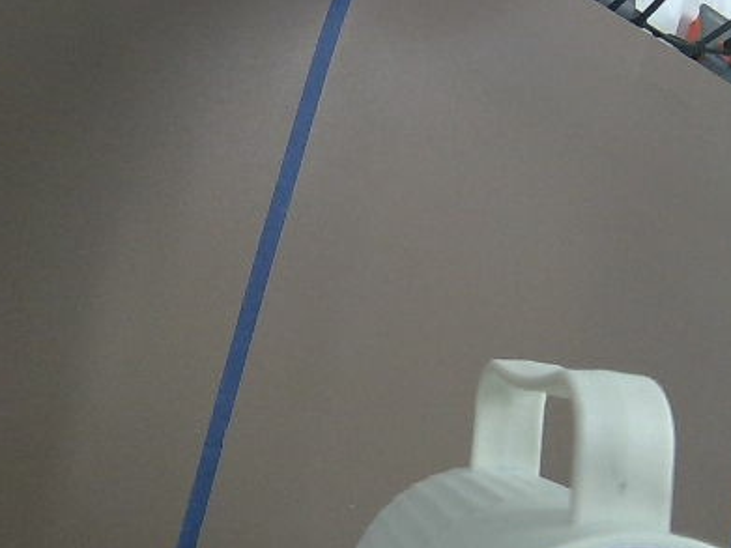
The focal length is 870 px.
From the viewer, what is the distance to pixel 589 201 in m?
0.55

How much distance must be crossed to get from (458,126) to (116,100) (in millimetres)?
195

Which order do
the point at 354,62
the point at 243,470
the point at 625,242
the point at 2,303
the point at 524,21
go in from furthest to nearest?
the point at 625,242 > the point at 524,21 > the point at 354,62 > the point at 243,470 > the point at 2,303

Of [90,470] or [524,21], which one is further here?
[524,21]

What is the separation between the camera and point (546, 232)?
53.4 centimetres

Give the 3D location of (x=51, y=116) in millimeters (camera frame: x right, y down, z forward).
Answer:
(-143, -72, 394)

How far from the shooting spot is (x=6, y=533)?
0.38 metres

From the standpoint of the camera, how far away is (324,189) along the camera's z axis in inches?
18.15

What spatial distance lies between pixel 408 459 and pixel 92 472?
0.17m

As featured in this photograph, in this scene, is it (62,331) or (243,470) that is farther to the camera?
(243,470)

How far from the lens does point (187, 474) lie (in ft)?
1.38

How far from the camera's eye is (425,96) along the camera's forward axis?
492 millimetres

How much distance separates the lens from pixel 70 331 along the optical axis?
1.297 ft

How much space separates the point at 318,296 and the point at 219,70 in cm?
12.5

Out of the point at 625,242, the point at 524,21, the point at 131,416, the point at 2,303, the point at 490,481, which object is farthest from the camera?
the point at 625,242

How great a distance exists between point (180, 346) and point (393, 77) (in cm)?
18.8

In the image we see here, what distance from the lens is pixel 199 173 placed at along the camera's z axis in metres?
0.43

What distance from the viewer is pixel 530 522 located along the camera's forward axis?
0.17 meters

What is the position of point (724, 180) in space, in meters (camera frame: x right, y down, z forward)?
(0.246, -0.064, 0.609)

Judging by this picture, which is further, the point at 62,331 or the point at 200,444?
the point at 200,444

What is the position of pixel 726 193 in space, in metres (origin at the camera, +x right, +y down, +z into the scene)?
(0.247, -0.055, 0.610)

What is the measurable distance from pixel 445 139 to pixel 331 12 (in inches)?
3.75

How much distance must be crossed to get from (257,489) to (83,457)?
3.54 inches
